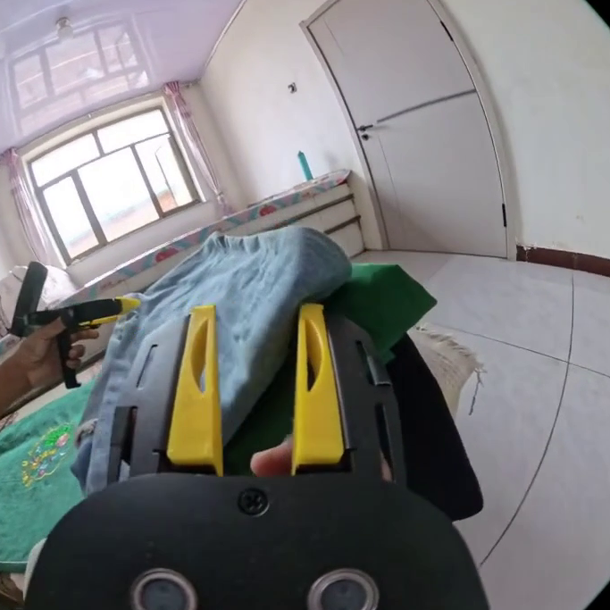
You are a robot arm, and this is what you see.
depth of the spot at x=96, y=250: 3242 mm
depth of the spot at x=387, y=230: 2758 mm
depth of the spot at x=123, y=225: 3579 mm
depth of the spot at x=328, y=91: 2214 mm
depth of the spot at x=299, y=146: 2972 mm
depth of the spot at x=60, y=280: 2590 mm
